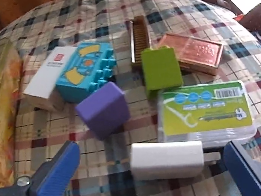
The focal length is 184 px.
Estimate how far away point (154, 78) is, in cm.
15.5
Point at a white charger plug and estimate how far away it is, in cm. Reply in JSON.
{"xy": [167, 160], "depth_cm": 10.8}
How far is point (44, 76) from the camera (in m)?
0.174
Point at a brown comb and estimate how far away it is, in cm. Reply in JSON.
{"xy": [140, 42], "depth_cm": 21.6}
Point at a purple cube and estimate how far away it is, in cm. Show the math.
Pixel: (103, 111)
Edges: (86, 125), (124, 97)
Size in pixels = √((124 - 86)² + (125 - 97)²) = 47 px
Real size ≈ 3.7 cm
Depth = focal length × real size / size in pixels = 184 × 3.7 / 47 = 14.5 cm
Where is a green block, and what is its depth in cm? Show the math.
Pixel: (161, 72)
Edges: (143, 72), (179, 64)
Size in pixels = √((179 - 143)² + (72 - 64)²) = 37 px
Real size ≈ 3.2 cm
Depth = focal length × real size / size in pixels = 184 × 3.2 / 37 = 15.9 cm
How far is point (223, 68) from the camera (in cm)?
18.9
